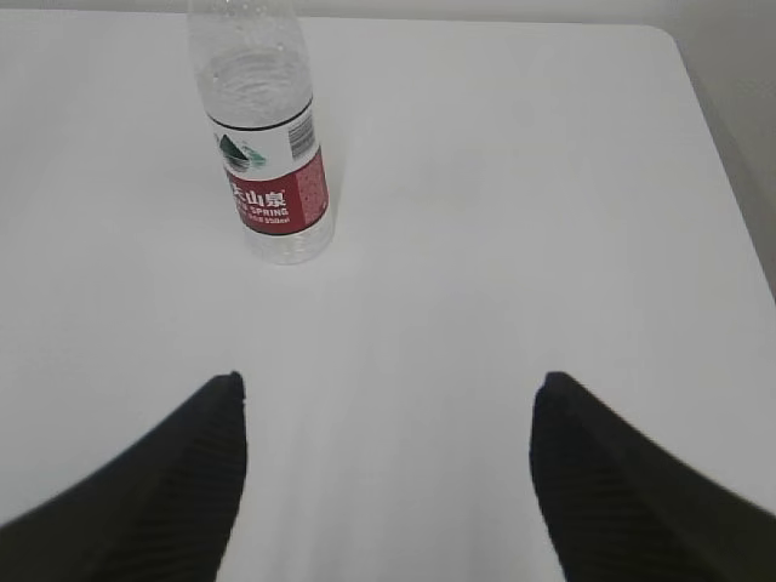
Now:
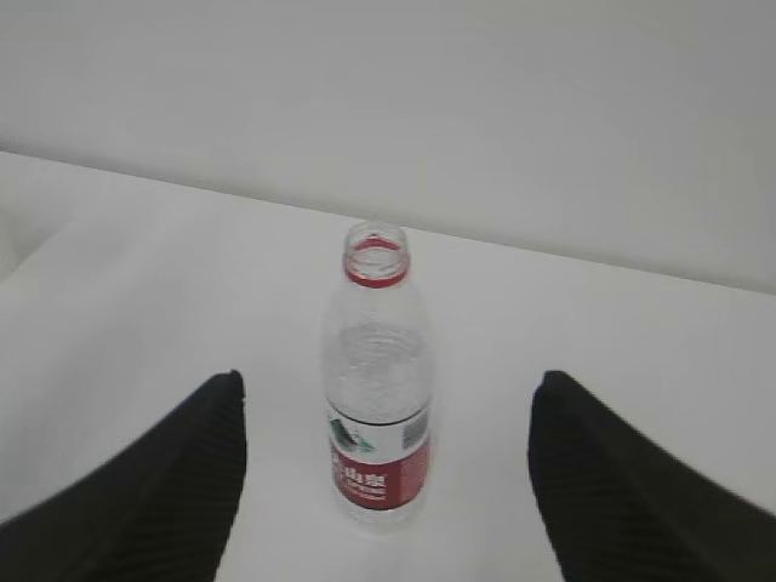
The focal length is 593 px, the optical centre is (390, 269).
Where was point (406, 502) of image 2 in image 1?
[312, 224]
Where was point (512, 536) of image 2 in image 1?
[413, 246]
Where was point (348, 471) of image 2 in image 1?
[249, 196]
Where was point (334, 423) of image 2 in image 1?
[222, 144]
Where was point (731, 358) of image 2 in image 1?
[600, 83]
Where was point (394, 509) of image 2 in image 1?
[301, 233]
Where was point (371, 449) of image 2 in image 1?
[263, 161]
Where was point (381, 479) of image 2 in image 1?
[280, 197]
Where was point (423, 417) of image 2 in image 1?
[308, 120]
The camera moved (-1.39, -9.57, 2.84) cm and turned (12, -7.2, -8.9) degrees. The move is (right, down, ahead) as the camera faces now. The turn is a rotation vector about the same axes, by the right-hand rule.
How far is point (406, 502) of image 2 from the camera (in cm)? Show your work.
Match in image 1: (312, 224)
Lens distortion: small
With the camera's turn undone = (312, 224) rotated by (-12, 7.2, 8.9) degrees = (385, 343)
Disparity in y = 343 − 502 = -159 px
Pixels from centre = 343 − 269 = 74 px
Depth = (focal length × move down − pixels from centre × move ahead) ÷ disparity = (593 × (-9.57) − 74 × 2.84) ÷ (-159) = (-5675.01 − 210.16) ÷ (-159) = -5885.17 ÷ (-159) = 37.0 cm
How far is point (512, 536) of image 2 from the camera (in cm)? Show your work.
Match in image 1: (413, 246)
Lens distortion: small
With the camera's turn undone = (413, 246) rotated by (-12, 7.2, 8.9) degrees = (483, 381)
Disparity in y = 381 − 536 = -155 px
Pixels from centre = 381 − 269 = 112 px
Depth = (focal length × move down − pixels from centre × move ahead) ÷ disparity = (593 × (-9.57) − 112 × 2.84) ÷ (-155) = (-5675.01 − 318.08) ÷ (-155) = -5993.09 ÷ (-155) = 38.7 cm
